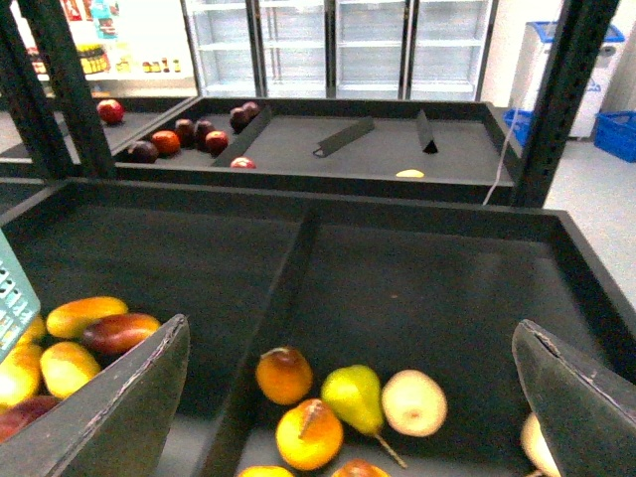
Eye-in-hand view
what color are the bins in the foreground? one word Black
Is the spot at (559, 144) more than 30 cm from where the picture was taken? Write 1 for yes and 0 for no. 1
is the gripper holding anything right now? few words No, nothing held
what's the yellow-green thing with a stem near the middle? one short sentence It looks like a pear.
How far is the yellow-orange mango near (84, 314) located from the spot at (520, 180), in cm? Approx. 88.6 cm
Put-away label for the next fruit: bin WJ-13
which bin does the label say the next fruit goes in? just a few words Bin WJ-13
